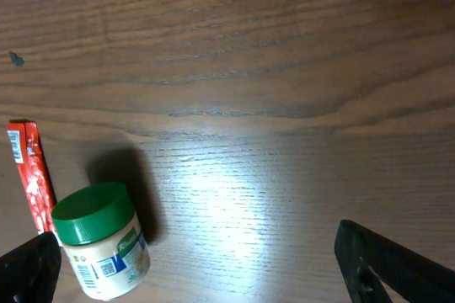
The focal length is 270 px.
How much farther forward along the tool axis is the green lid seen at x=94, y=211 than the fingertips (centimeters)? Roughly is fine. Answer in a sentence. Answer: The fingertips would draw even with the green lid seen at x=94, y=211 after a forward move of 10 cm.
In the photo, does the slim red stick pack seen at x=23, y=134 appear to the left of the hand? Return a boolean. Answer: true
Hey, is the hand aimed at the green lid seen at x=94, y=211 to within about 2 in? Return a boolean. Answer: false
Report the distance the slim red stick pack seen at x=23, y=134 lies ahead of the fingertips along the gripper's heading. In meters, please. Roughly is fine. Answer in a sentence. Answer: Depth-wise, along the approach, the slim red stick pack seen at x=23, y=134 lies in front of the fingers by 0.18 m.
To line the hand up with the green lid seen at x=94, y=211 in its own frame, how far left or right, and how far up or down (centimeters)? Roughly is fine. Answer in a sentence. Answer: In the gripper frame, pointing the fingers straight at the green lid seen at x=94, y=211 calls for a shift of 7 cm left and 6 cm down.
